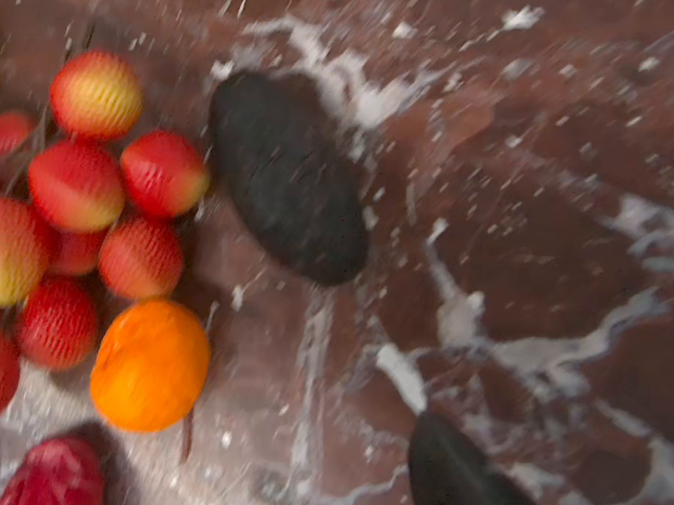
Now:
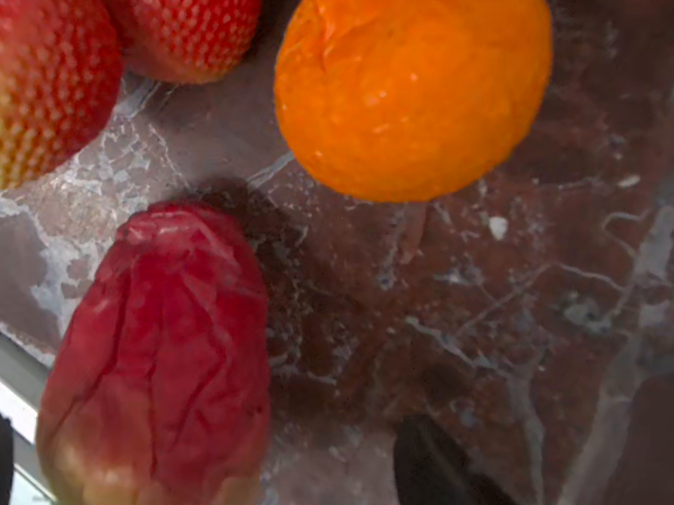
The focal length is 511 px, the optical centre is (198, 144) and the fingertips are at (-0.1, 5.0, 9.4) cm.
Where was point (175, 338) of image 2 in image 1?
out of view
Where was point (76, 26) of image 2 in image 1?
out of view
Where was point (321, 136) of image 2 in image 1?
[104, 403]
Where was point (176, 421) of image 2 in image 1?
out of view
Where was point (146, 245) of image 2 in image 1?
[35, 464]
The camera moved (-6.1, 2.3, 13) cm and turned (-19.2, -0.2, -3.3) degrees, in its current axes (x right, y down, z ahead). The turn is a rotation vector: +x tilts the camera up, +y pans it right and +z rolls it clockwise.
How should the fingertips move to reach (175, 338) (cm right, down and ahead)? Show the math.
Match in image 1: out of view, so can't triangulate
Depth by eye ≈ 9.8 cm
Right of the camera ≈ -0.4 cm
Down from the camera ≈ 3.5 cm
Offset = (right, down, depth) - fingertips = (-0.4, 3.5, 9.8) - (-0.1, 5.0, 9.4) = (-0.3, -1.5, 0.4) cm
If I closed now, would that point be between the fingertips? maybe
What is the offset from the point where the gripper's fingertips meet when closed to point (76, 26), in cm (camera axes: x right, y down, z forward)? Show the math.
Match in image 1: out of view, so can't triangulate
Depth by eye ≈ 8.4 cm
Right of the camera = (x - centre x) * depth / focal length = (76 - 198) * 8.4 / 511 = -2.0 cm
Down from the camera = (y - centre y) * depth / focal length = (26 - 144) * 8.4 / 511 = -1.9 cm
Offset = (right, down, depth) - fingertips = (-2.0, -1.9, 8.4) - (-0.1, 5.0, 9.4) = (-1.9, -6.9, -1.0) cm
If I closed now, would that point be between the fingertips? no
